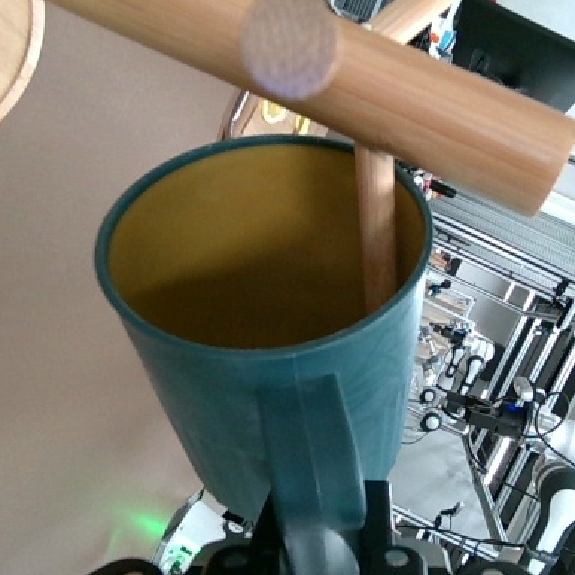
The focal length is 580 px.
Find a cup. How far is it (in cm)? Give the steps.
Location: (230, 268)
Opposite edges: (225, 505), (279, 136)
Apparent span = √((279 - 225)² + (505 - 136)²) = 373 px
Physical span ≈ 10.7 cm
Depth = focal length · physical span / apparent span = 580 · 10.7 / 373 = 16.6 cm
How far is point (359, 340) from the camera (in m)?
0.123
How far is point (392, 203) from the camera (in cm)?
15.1
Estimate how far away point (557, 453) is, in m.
1.232
